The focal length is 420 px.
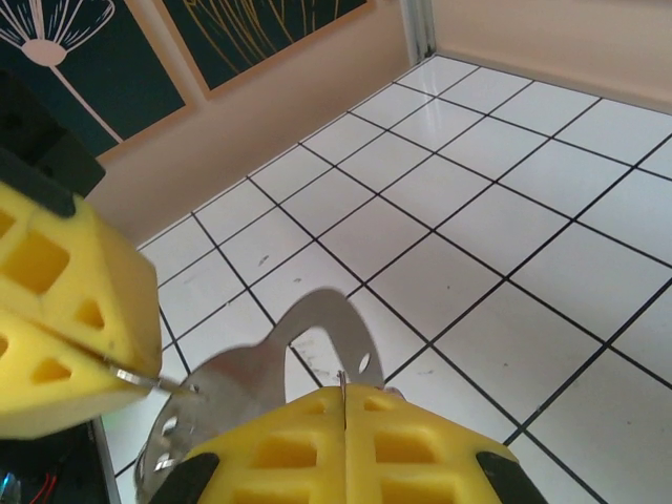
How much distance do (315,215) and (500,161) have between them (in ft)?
0.785

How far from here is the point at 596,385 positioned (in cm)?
31.5

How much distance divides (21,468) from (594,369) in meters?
0.491

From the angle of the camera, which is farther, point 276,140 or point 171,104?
point 276,140

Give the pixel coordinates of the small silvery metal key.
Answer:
(242,383)

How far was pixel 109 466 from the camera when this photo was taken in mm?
386

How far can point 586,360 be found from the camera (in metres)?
0.330

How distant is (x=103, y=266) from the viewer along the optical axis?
8.6cm

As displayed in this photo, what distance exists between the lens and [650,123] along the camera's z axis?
47.6cm

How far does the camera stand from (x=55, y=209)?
0.087 metres

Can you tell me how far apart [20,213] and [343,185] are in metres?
0.492

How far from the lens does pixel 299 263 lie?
1.613ft

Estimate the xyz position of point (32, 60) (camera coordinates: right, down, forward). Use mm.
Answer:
(-365, -236, 494)

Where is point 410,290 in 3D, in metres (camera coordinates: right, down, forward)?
(0.076, 0.035, 0.422)

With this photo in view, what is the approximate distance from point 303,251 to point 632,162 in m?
0.379

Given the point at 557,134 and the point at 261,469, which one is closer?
the point at 261,469

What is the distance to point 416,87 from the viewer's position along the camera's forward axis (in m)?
0.677

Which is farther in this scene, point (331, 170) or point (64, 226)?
point (331, 170)
